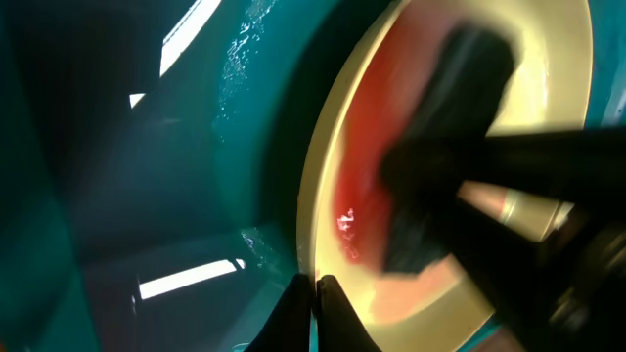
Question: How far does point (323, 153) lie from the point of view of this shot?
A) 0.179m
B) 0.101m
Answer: B

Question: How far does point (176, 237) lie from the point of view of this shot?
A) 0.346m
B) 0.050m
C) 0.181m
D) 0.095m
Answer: D

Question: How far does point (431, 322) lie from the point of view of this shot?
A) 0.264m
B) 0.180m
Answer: B

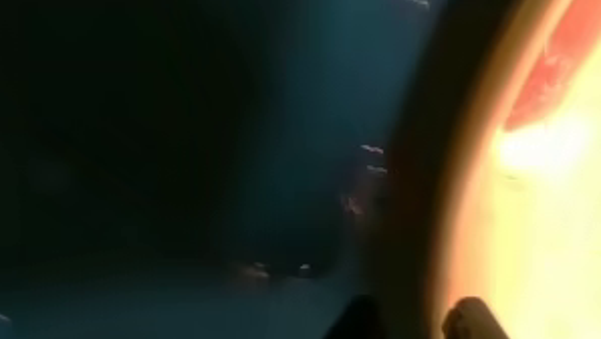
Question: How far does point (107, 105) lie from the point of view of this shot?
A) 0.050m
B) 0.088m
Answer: B

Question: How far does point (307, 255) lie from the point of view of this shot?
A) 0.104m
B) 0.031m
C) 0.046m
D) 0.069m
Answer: A

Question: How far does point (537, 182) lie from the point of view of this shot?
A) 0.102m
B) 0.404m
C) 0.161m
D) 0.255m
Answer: A

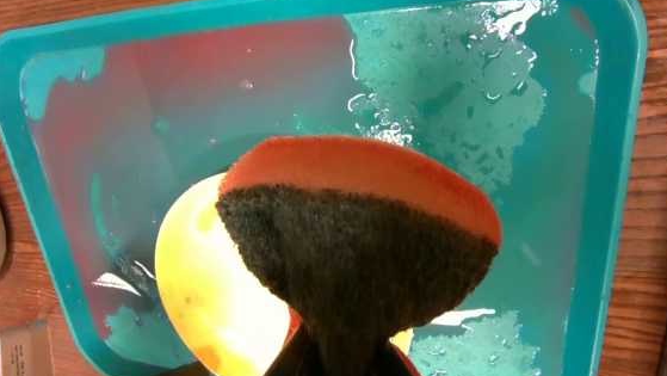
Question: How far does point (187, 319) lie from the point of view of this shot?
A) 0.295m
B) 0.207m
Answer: A

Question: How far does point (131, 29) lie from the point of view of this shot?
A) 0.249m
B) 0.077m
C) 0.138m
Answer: A

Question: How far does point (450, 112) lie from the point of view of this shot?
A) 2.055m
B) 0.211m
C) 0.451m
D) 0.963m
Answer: B

